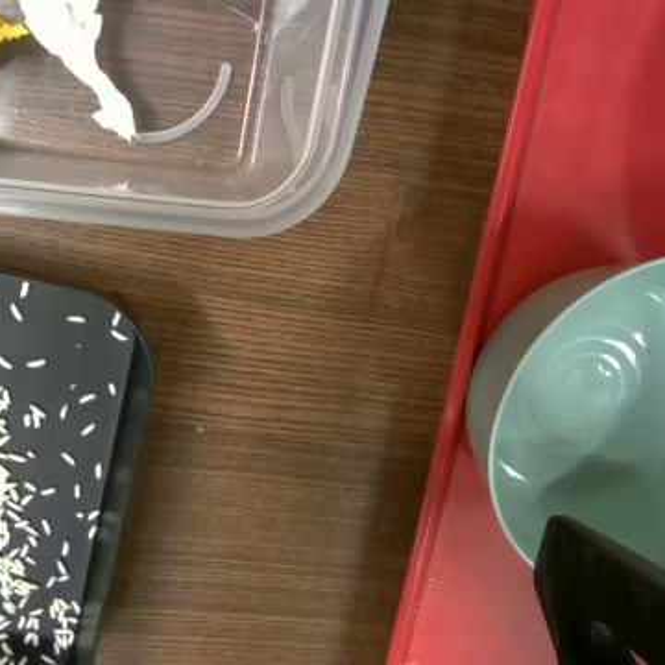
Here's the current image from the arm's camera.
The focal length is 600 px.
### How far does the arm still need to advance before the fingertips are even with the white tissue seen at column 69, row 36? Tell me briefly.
About 5.2 inches along the axis.

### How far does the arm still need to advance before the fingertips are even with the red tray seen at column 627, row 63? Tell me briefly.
About 6.1 inches along the axis.

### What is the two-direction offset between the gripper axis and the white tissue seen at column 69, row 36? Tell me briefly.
You'd move 2.2 inches to the left and 2.9 inches up.

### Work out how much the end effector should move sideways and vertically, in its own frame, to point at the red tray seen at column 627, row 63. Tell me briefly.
It's 5.1 inches to the right and 2.6 inches up.

